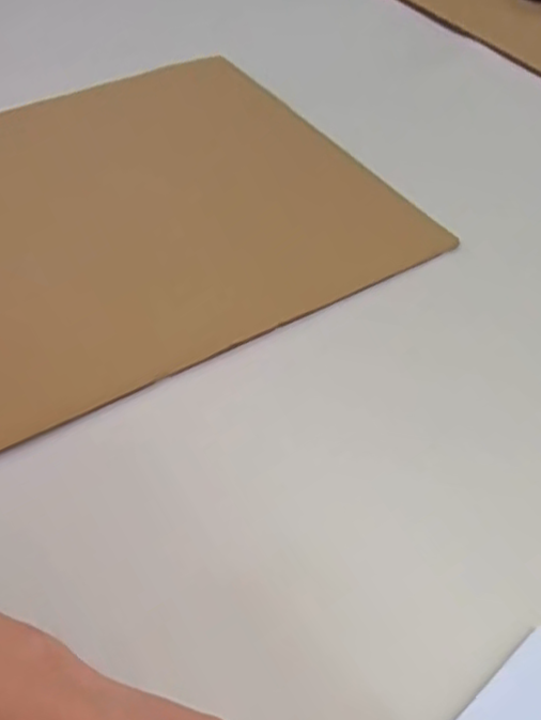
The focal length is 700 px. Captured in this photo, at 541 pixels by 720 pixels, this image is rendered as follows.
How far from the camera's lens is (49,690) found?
9.54 inches

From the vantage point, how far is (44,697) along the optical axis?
9.45 inches

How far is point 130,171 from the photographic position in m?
0.725

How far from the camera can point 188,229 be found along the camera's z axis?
2.531 feet

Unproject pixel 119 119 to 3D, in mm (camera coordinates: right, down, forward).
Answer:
(-147, -231, 705)

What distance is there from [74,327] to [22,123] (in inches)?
9.01

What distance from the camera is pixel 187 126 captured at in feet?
2.437

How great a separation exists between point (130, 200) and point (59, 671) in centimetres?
56.6

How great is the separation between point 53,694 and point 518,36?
0.833 m

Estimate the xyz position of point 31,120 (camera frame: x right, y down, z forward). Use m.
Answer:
(-0.229, -0.227, 0.697)

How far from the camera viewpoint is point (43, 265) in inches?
30.32

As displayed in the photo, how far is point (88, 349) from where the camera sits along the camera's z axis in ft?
2.761

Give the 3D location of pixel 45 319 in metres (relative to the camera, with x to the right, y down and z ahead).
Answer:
(-0.253, -0.043, 0.793)

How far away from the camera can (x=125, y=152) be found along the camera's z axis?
70.5 cm

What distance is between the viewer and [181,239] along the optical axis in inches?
30.84

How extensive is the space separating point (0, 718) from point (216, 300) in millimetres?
627
